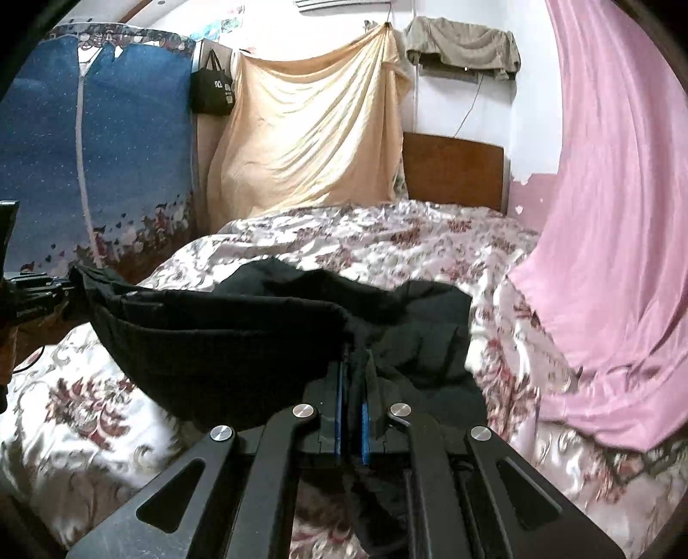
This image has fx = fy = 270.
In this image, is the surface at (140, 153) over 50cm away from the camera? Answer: Yes.
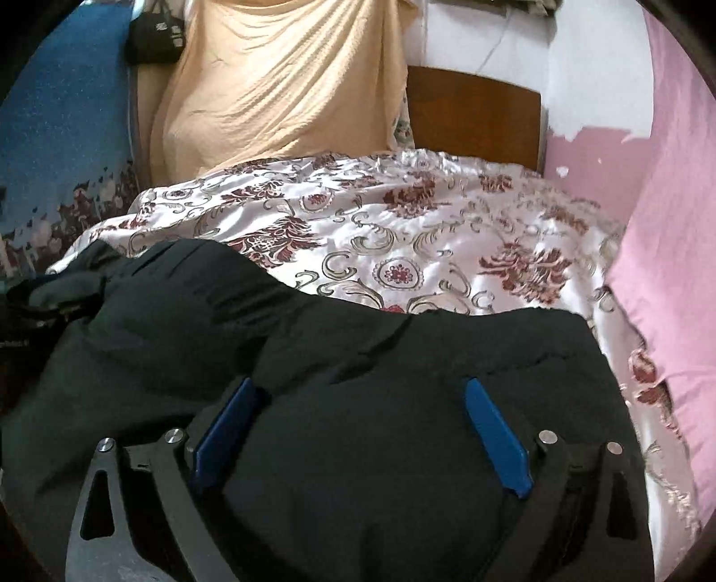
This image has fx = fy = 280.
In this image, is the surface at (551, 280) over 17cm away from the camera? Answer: Yes.
